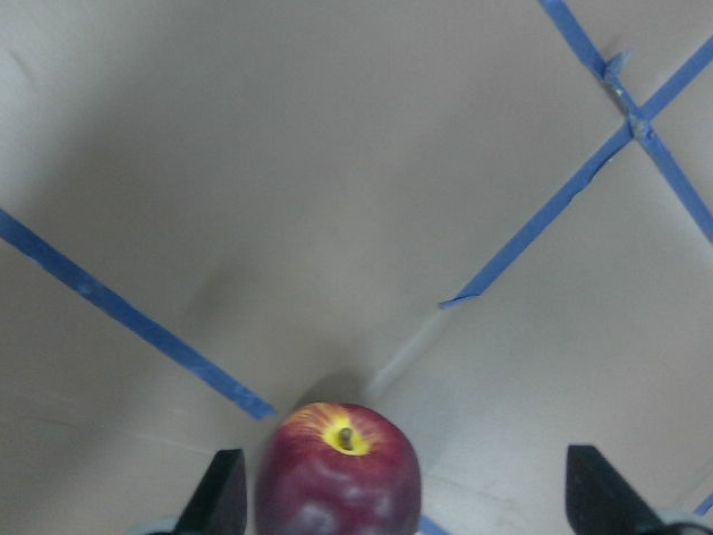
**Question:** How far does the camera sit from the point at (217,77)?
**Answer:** 22.0 centimeters, roughly.

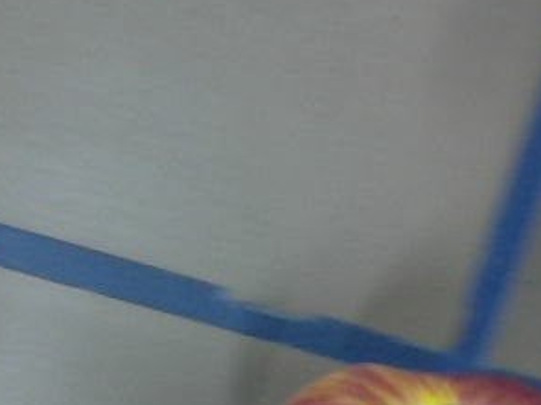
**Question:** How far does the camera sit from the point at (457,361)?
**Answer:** 21.1 centimeters, roughly.

